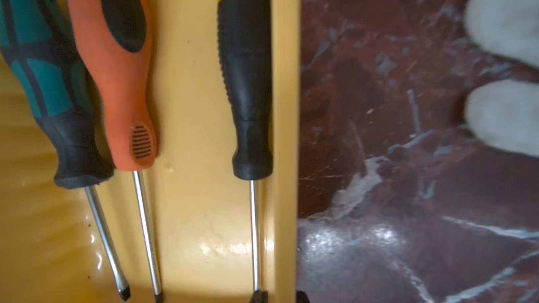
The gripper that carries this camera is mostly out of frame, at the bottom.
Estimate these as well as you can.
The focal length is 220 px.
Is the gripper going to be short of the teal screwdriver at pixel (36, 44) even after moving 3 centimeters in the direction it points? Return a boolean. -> True
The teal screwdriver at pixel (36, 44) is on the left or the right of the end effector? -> left
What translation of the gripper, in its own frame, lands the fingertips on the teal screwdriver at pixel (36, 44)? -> 11.2 centimeters to the left, 9.1 centimeters up and 5.2 centimeters forward
